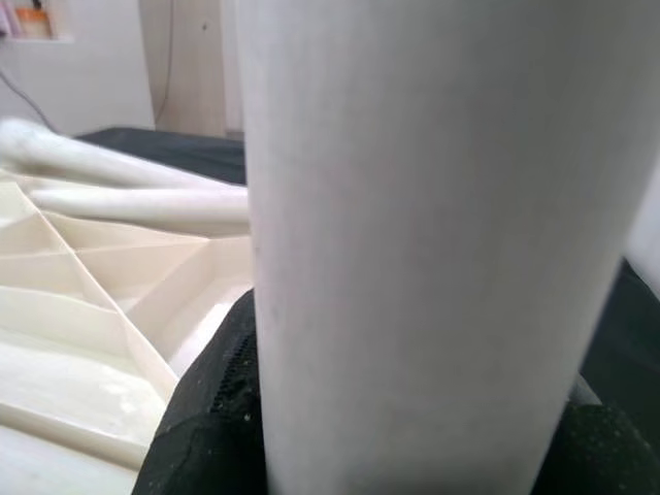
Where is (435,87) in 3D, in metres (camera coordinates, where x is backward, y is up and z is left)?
(-0.041, 0.015, -0.011)

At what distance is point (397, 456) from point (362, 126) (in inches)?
1.63

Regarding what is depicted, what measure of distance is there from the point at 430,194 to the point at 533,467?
0.142 feet

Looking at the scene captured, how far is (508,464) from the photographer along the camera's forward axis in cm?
5.6

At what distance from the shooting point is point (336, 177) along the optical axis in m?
0.046

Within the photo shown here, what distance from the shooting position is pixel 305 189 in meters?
0.048

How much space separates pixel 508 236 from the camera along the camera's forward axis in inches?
1.82

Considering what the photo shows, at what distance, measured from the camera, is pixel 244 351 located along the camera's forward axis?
0.206 ft

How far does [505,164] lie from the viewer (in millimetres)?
43

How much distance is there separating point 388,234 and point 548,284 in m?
0.020

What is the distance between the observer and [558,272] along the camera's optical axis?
4.9 cm

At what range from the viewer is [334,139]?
44mm

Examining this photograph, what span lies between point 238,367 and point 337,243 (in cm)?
2.6

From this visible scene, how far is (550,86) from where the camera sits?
40 millimetres

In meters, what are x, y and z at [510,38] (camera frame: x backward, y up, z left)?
(-0.039, 0.019, -0.017)

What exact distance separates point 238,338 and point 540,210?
0.150ft

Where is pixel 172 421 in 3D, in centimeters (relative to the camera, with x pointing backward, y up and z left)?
(-5.8, -2.5, 2.2)
